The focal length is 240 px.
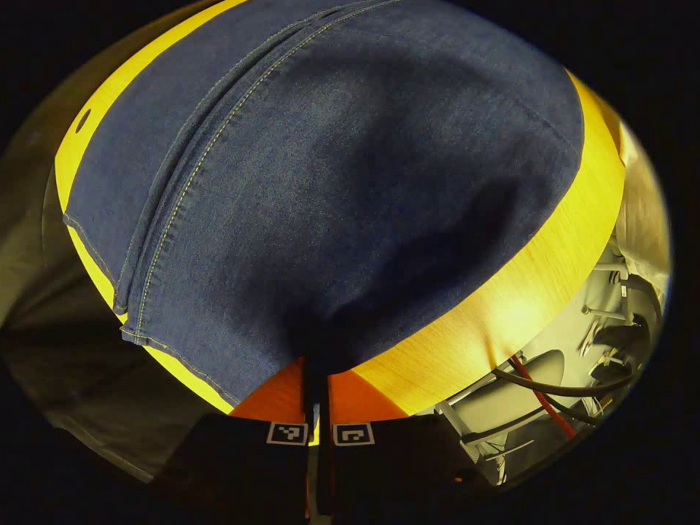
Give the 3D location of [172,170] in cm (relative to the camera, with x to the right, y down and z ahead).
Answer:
(-11.1, -6.9, 10.6)

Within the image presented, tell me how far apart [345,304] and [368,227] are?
0.050 metres

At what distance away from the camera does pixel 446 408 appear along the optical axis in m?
0.347

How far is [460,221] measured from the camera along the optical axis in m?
0.119

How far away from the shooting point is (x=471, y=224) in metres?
0.117

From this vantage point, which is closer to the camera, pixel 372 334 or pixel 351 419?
pixel 351 419

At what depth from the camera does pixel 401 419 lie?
66mm

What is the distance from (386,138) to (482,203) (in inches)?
2.60

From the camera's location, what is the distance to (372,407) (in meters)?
0.081

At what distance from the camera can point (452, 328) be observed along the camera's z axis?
0.127m

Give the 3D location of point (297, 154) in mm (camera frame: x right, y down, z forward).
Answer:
(-26, -65, 109)

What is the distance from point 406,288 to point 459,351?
0.209 feet

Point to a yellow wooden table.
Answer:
(512, 305)

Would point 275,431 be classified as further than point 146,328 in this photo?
No

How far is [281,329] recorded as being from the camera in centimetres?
13.2

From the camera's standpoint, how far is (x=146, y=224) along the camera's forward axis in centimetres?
11.3

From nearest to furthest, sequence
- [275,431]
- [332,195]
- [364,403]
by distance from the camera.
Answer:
[275,431], [364,403], [332,195]

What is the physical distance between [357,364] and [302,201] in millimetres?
108
